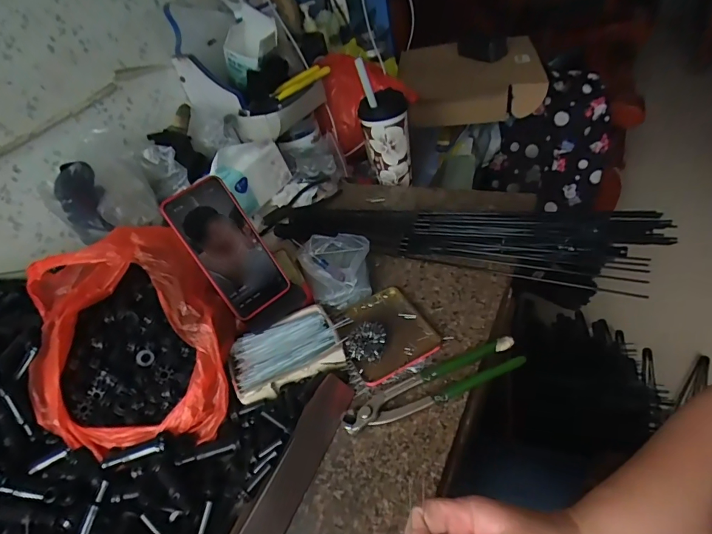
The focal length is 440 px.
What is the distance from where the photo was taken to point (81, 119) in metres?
0.70

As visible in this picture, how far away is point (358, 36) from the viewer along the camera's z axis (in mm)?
1124

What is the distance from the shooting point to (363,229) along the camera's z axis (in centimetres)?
68.5

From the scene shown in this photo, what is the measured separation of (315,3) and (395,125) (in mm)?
537

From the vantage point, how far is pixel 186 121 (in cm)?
79.0

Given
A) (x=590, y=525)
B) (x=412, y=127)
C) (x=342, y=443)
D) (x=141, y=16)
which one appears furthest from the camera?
(x=412, y=127)

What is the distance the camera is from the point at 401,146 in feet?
2.57

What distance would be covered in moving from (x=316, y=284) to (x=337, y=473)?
0.24 m

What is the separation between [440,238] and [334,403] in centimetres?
28.0

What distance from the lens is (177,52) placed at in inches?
32.18

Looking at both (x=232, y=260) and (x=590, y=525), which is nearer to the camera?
(x=590, y=525)

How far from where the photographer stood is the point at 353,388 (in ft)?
1.57

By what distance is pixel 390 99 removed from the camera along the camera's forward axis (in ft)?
2.53

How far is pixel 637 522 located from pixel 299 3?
45.26 inches

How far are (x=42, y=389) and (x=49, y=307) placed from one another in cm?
11.5

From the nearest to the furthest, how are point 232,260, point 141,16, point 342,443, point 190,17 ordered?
point 342,443 < point 232,260 < point 141,16 < point 190,17

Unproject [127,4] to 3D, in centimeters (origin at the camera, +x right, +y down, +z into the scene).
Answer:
(-38.9, -44.7, 74.2)

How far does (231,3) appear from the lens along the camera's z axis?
0.85 meters

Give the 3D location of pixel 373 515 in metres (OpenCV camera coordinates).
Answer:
(0.015, 0.219, 0.384)

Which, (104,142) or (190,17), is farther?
(190,17)

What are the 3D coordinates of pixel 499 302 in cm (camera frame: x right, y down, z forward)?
(17.4, 4.3, 52.9)

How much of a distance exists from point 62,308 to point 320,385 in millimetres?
315
